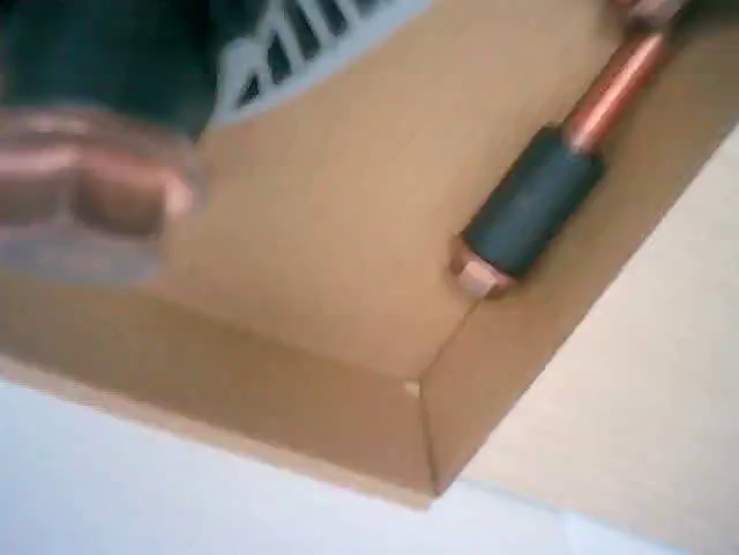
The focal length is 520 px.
[request] What's the z-distance of pixel (238, 504) from the camera? Roughly is fine.
[reply] It's roughly 0.25 m from the lens.
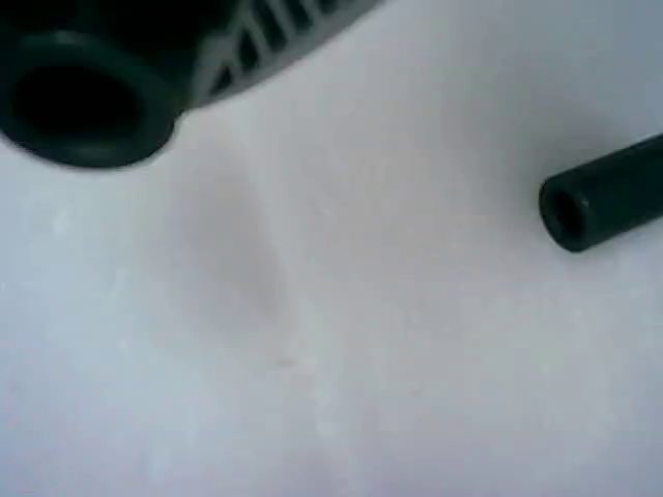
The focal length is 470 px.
[request] What's the z-distance of pixel (631, 123) from the camera? Roughly is fine.
[reply] It's roughly 0.19 m from the lens.
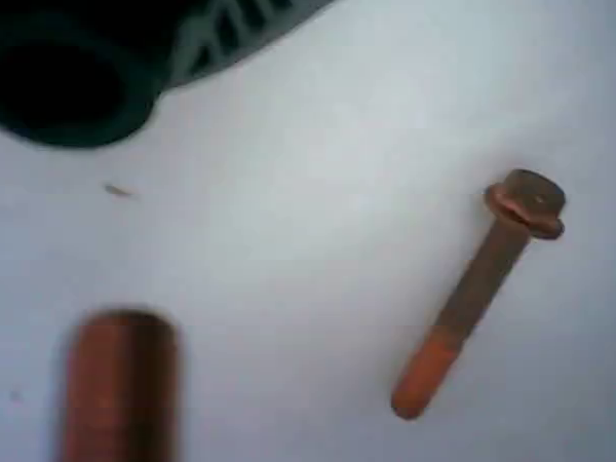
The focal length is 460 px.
[request] What's the z-distance of pixel (556, 448) from the camera? Roughly is fine.
[reply] It's roughly 0.21 m from the lens.
